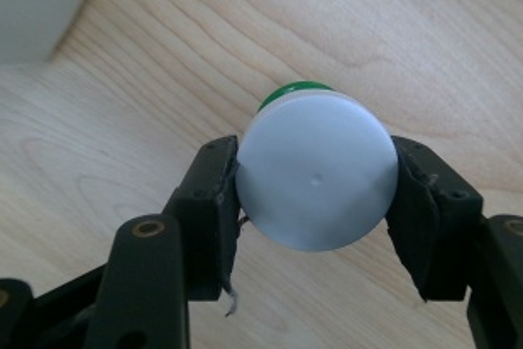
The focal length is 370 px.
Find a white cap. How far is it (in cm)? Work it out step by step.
Pixel: (315, 177)
Edges: (239, 170), (396, 170)
Span in the image = 396 - 239 = 157 px
Physical span: about 3.8 cm
Distance from the camera = focal length * physical span / span in the image = 370 * 3.8 / 157 = 9.0 cm
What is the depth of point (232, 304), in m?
0.181
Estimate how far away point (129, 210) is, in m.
0.171
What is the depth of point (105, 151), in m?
0.165
